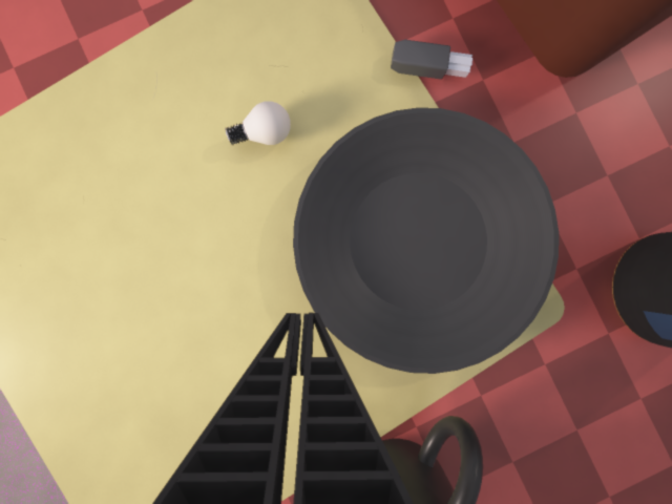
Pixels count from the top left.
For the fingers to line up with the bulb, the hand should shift 3.1 cm to the left.
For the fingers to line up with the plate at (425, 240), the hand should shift 7.2 cm to the right.
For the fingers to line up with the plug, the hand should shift 7.3 cm to the right.
